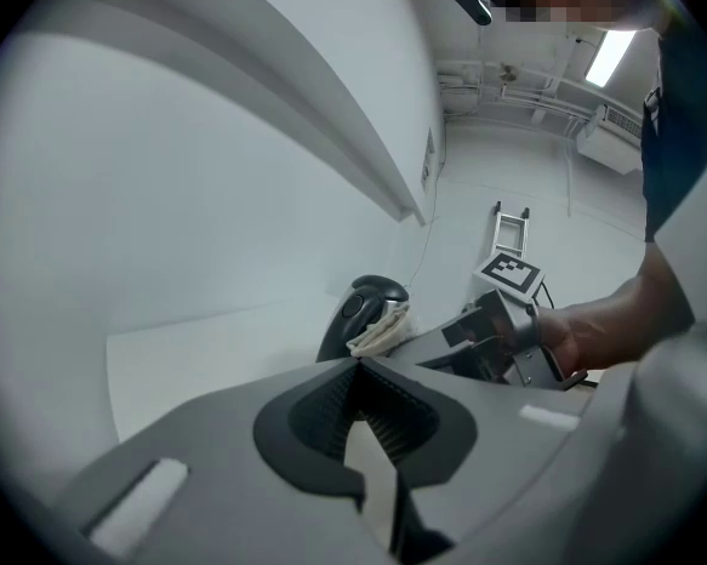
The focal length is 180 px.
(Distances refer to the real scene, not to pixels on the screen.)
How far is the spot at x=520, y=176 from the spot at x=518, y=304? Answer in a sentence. The distance is about 2.6 m.
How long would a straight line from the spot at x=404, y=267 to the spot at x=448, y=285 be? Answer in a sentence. I get 0.6 m.
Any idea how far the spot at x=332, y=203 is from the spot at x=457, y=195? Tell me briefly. 1.9 m or so.
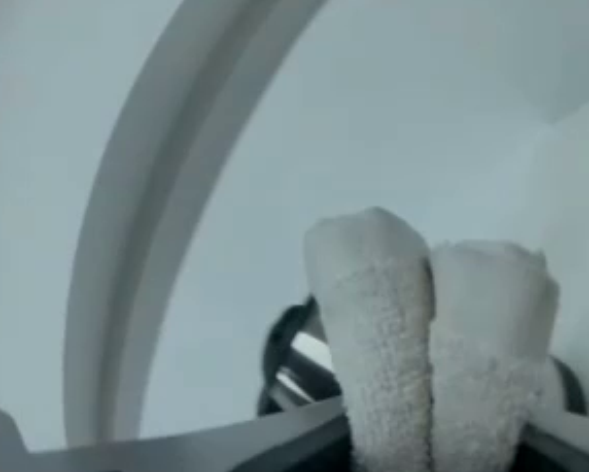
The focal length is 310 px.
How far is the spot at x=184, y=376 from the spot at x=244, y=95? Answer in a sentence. The distance is about 0.7 m.
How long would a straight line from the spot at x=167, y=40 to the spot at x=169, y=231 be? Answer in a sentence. I get 0.4 m.
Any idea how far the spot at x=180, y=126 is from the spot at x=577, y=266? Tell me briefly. 0.8 m or so.
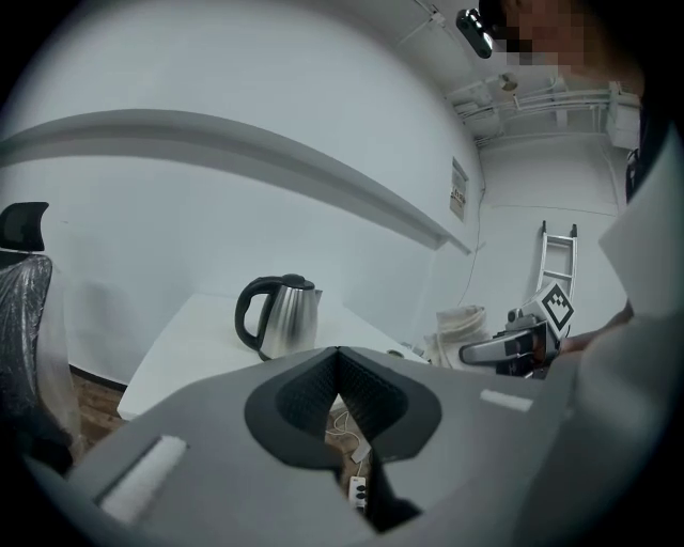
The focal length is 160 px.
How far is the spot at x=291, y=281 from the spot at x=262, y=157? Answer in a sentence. The distance is about 0.6 m.
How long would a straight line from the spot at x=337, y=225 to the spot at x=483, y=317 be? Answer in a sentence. I get 0.8 m.
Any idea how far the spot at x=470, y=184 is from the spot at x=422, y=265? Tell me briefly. 1.1 m or so.
